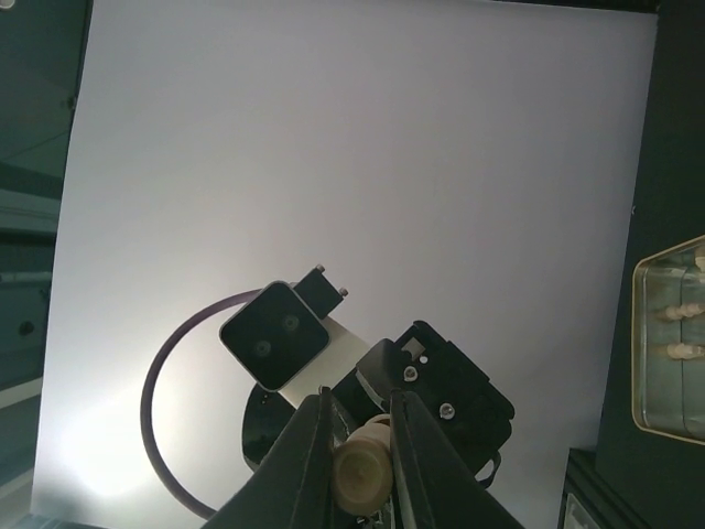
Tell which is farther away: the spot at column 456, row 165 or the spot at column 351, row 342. The spot at column 456, row 165
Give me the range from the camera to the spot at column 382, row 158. ~731 millimetres
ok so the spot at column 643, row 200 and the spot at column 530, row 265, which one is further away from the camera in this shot The spot at column 530, row 265
